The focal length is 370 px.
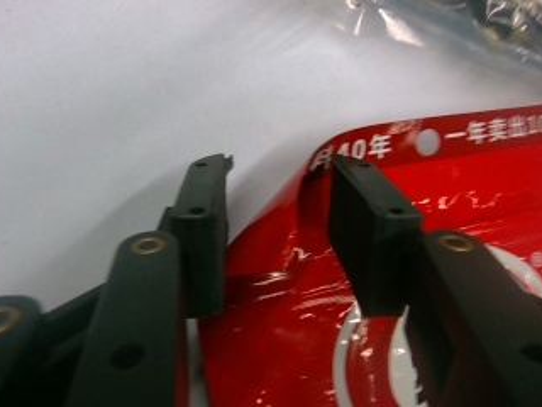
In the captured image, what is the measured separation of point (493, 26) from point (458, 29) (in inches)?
0.50

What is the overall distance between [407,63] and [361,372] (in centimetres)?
11.3

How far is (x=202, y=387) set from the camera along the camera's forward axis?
8.9 cm

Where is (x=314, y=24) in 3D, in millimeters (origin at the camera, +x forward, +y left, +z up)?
(139, -16, 68)

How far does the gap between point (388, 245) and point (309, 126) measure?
0.211 feet

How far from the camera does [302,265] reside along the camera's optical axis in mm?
94

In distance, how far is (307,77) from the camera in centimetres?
13.3

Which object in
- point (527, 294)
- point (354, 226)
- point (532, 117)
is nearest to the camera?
point (527, 294)

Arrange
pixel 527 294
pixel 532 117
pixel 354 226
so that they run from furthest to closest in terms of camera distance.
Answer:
pixel 532 117 → pixel 354 226 → pixel 527 294

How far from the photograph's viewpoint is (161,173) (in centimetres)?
11.1

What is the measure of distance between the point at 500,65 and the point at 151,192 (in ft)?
0.446

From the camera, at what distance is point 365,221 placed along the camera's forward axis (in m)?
0.077

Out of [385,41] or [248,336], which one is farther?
[385,41]

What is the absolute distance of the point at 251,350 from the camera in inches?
3.44

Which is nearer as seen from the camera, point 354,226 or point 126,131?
point 354,226

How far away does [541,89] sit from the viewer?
0.489ft

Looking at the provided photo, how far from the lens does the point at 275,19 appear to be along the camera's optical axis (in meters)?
0.136

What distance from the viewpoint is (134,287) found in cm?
5.9

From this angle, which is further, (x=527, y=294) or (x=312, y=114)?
(x=312, y=114)

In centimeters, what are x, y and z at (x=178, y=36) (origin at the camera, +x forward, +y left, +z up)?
(12.5, 3.2, 5.8)

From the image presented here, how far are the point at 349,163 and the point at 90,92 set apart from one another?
0.083 metres

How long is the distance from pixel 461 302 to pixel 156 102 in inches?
3.96

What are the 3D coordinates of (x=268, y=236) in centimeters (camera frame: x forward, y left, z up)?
(9.1, 0.1, -0.8)
